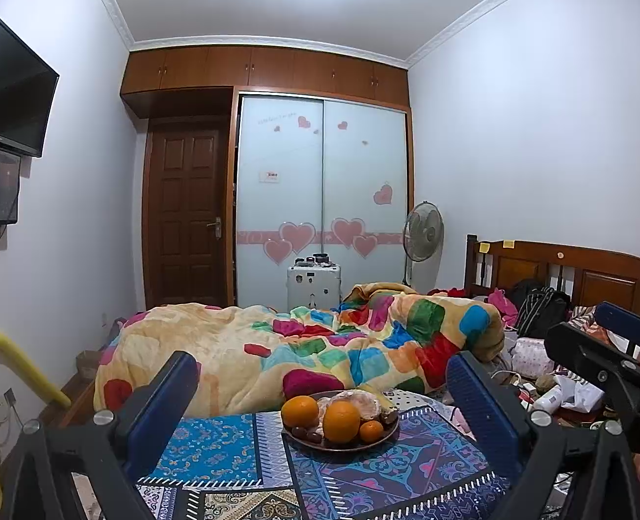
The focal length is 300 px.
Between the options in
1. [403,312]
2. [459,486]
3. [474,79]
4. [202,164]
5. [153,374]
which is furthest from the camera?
[202,164]

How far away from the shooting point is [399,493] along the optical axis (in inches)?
11.30

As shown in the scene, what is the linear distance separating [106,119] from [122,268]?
128.8cm

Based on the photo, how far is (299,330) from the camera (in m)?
1.19

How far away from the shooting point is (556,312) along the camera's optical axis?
3.149 feet

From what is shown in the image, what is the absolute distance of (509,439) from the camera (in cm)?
6.4

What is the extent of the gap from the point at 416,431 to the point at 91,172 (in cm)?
229.1

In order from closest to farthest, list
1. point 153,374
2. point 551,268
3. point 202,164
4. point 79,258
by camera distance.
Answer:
point 153,374 → point 551,268 → point 79,258 → point 202,164

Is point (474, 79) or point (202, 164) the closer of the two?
point (474, 79)

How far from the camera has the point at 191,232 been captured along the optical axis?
270.1cm

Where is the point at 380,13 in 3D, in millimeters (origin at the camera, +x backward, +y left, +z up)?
(-1666, -445, 1859)

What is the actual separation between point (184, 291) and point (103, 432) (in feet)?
9.71

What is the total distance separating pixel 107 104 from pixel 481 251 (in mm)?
2868

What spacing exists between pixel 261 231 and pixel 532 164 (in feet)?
6.30

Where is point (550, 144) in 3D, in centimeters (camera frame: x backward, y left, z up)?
(-113.4, -118.6, 60.7)

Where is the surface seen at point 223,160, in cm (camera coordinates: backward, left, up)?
(-270.0, 93.3, 96.5)

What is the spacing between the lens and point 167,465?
12.78 inches

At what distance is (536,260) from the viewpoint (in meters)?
1.28

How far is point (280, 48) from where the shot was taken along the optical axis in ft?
6.96

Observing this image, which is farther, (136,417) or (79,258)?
(79,258)

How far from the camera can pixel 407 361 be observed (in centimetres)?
80.8

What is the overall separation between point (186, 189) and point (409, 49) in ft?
8.07
